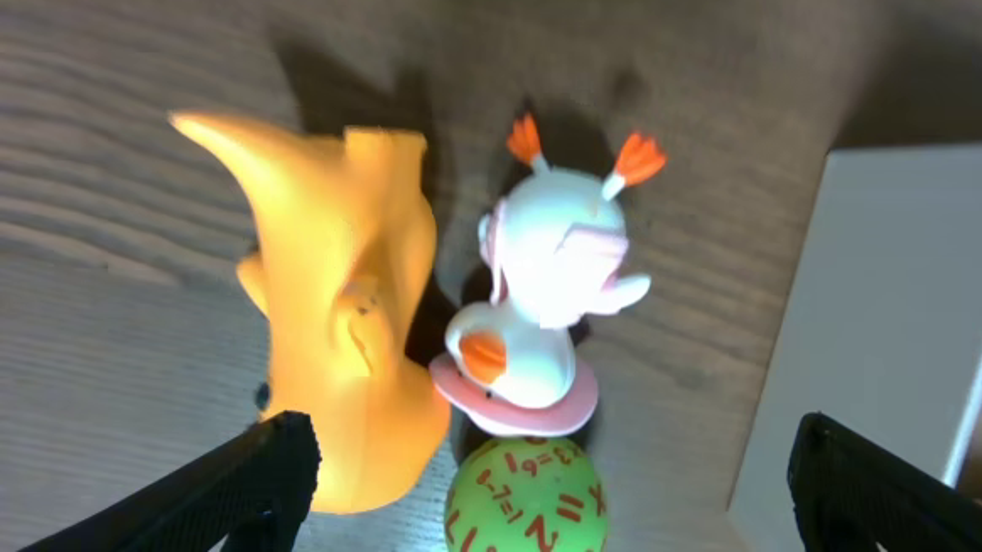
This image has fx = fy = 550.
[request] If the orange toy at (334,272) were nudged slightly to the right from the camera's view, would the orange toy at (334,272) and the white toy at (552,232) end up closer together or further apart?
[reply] Closer together
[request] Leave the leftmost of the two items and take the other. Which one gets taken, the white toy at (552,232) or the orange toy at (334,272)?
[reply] The white toy
